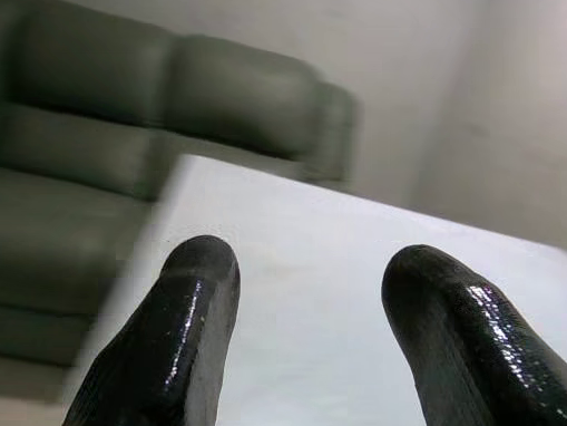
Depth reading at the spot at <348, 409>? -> Estimated at 0.301 metres.
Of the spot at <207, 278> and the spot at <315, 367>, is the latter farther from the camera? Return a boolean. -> true
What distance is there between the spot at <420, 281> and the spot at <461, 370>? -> 0.022 metres or so.
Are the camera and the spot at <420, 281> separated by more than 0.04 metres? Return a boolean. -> true
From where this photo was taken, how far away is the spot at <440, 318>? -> 0.077 metres, roughly.
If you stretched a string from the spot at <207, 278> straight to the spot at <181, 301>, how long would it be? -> Roughly 0.009 metres in a straight line.
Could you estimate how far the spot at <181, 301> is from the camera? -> It's 0.070 metres away.
